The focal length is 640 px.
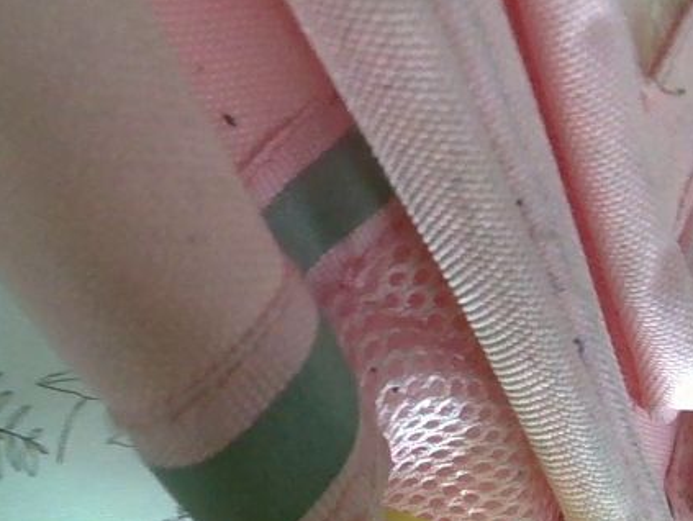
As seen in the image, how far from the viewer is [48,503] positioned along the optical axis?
0.109 meters

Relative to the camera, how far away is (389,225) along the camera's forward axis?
10.3 cm

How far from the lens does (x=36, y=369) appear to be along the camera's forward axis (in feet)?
0.355

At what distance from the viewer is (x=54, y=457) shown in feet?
0.361
